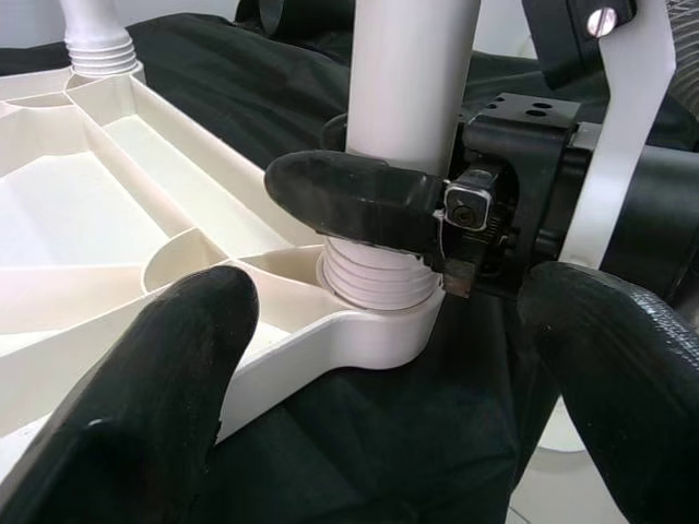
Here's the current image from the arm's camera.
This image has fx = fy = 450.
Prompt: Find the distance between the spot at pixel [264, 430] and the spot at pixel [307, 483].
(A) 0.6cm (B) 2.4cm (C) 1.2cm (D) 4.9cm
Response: B

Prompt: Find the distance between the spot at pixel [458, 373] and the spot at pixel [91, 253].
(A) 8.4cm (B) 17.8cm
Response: B

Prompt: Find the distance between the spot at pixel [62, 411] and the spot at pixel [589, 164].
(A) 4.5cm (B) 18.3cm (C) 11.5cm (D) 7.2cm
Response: C

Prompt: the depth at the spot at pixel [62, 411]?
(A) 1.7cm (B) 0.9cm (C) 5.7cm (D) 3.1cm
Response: C

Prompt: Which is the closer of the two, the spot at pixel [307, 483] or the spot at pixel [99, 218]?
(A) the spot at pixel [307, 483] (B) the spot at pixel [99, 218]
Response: A

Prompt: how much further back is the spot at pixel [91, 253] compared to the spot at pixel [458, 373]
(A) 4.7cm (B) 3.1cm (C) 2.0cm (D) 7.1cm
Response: B

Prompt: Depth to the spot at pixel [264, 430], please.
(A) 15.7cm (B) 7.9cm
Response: A

